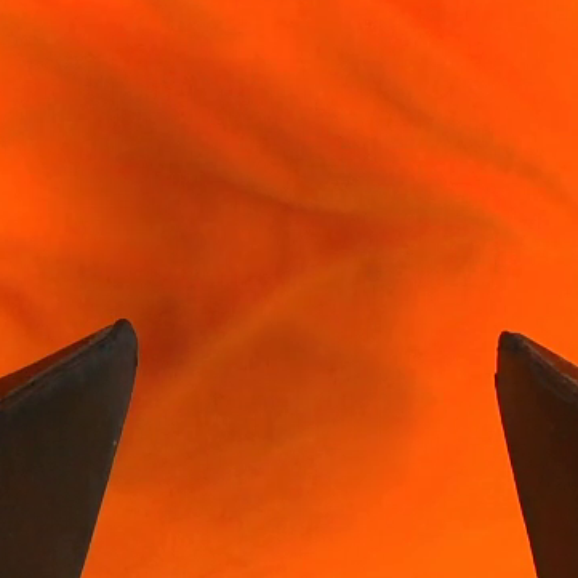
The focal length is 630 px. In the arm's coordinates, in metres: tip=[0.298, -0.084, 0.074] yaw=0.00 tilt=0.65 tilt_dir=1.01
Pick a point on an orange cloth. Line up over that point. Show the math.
Orange cloth: pixel (329, 132)
Going straight down, the gripper lands at: (247, 259)
Error right in the picture: about 0.027 m
Error up in the picture: about 0.041 m
Picture right, in the arm's axes = (cos(yaw), sin(yaw)) = (cos(0.00), sin(0.00)) = (1.000, 0.000)
Picture up, in the arm's axes = (-sin(yaw), cos(yaw)) = (0.000, 1.000)
Move = error right * picture right + error up * picture up = 0.027 * (1.000, 0.000) + 0.041 * (0.000, 1.000) = (0.027, 0.041) m
Target = tip + move = (0.298, -0.084) + (0.027, 0.041) = (0.325, -0.043) m
Distance to move = sqrt(0.027^2 + 0.041^2) = 0.049 m
Lined up before the move (within 0.02 m)? 0.049 >= 0.02, so no
